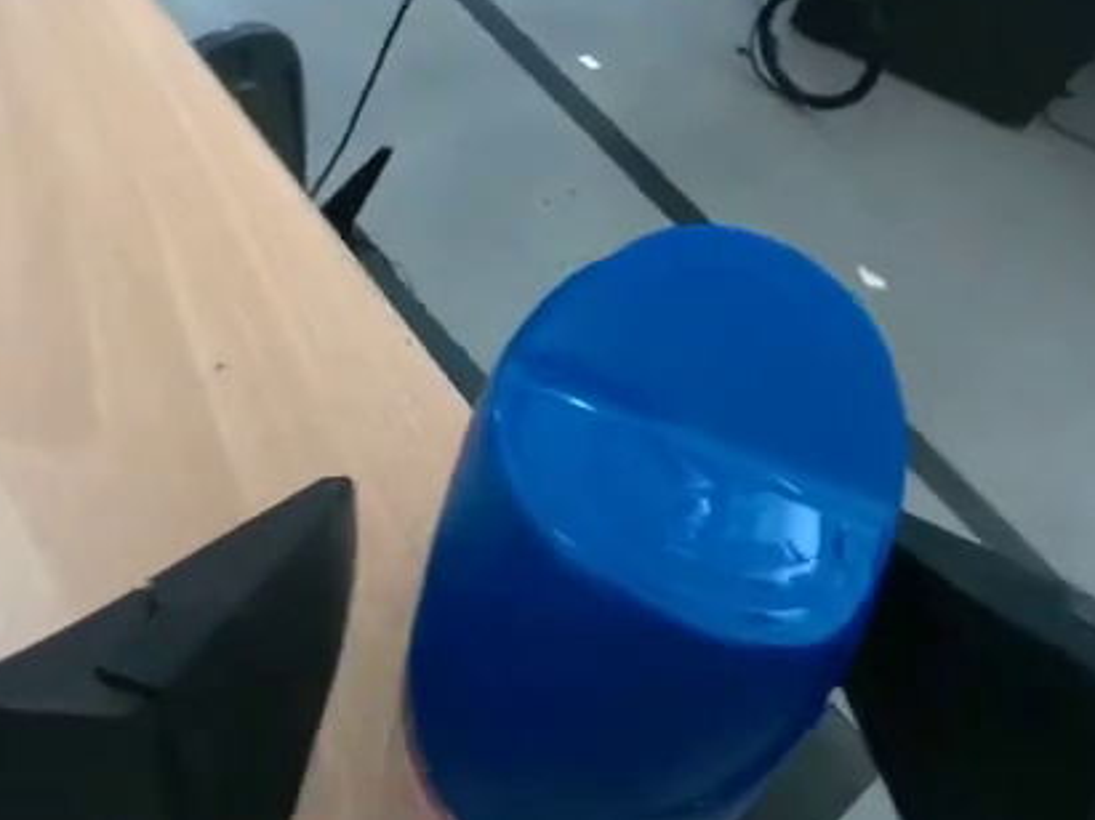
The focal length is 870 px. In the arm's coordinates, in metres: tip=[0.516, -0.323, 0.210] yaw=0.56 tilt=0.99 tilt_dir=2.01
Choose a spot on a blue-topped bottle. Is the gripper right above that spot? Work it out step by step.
Blue-topped bottle: at (686, 477)
Going straight down, the gripper lands at: (593, 508)
Error right in the picture ≈ 0.001 m
Error up in the picture ≈ -0.011 m (measured in the arm's xy plane; from this camera angle, the point appears above the landing spot)
Picture right, in the arm's axes = (cos(yaw), sin(yaw)) = (cos(0.56), sin(0.56)) = (0.847, 0.531)
Picture up, in the arm's axes = (-sin(yaw), cos(yaw)) = (-0.531, 0.847)
Move = error right × picture right + error up × picture up = 0.001 × (0.847, 0.531) + (-0.011) × (-0.531, 0.847) = (0.007, -0.009) m
Goal = tip + move = (0.516, -0.323) + (0.007, -0.009) = (0.523, -0.332) m
Length of the move = √(0.007² + (-0.009)²) = 0.011 m
Lined up (within 0.02 m)? 0.011 < 0.02, so yes
